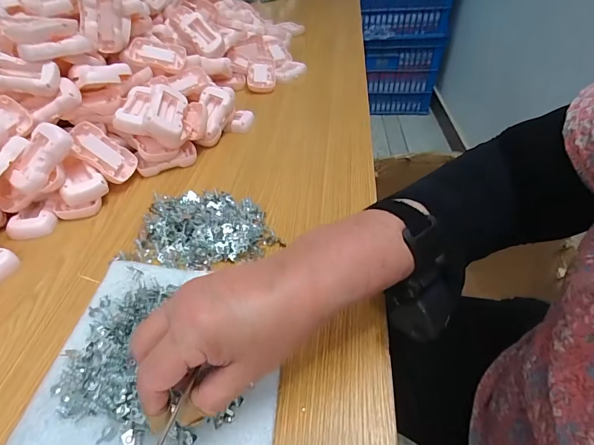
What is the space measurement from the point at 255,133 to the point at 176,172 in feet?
0.527

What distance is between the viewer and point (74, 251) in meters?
0.410

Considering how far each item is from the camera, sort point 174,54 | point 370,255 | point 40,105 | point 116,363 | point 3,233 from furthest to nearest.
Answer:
point 174,54, point 40,105, point 3,233, point 116,363, point 370,255

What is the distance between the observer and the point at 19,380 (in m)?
0.294

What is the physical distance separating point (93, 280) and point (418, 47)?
2.001 meters

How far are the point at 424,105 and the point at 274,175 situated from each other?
1.990 m

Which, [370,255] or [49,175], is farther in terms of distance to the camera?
[49,175]

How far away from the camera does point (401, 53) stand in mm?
1956

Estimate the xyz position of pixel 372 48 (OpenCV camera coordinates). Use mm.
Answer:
(362, -859, 1904)

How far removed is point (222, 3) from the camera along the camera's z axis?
3.012 ft

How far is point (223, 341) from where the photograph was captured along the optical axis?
21.4 centimetres

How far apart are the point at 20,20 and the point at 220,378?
24.05 inches

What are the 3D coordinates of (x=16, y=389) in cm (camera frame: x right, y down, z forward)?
(-23.2, 13.8, 28.8)

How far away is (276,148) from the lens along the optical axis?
57.3 centimetres

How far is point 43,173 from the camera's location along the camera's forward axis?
41.7cm

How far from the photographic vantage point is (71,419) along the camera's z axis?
262 millimetres

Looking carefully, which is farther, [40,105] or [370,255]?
[40,105]

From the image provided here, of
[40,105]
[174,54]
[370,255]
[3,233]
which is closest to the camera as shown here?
[370,255]

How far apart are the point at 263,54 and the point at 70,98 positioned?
0.463 metres

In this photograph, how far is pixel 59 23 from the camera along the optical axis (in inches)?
19.47

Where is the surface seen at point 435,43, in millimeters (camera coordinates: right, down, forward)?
(677, -889, 1954)

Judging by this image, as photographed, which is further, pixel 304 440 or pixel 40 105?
pixel 40 105

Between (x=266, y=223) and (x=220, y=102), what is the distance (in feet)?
0.847
